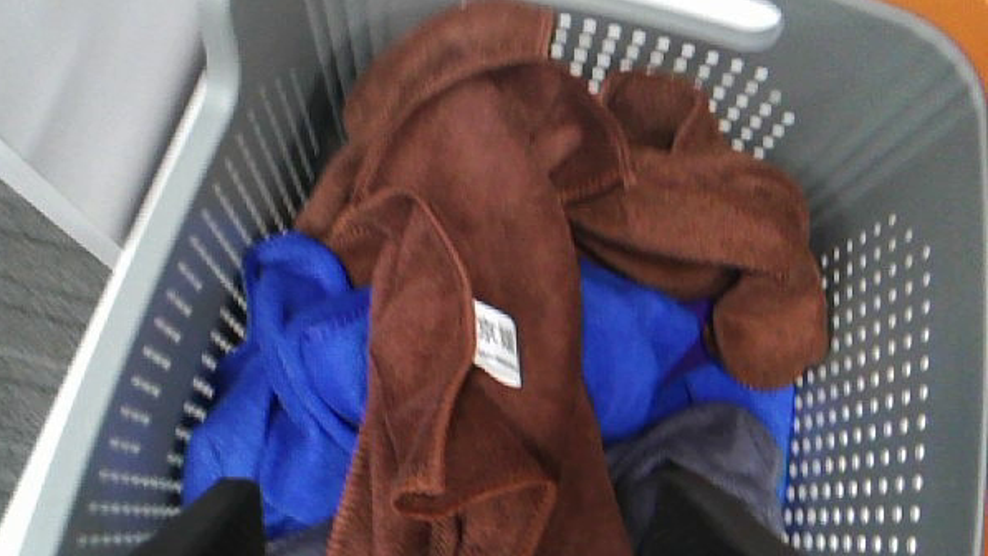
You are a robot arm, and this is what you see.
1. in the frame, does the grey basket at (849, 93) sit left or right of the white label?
right
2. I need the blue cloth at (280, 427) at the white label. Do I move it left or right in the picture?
right
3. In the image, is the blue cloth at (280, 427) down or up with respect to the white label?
down
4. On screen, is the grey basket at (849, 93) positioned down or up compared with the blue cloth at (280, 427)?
up
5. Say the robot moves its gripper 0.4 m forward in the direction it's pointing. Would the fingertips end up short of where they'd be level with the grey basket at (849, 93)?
no
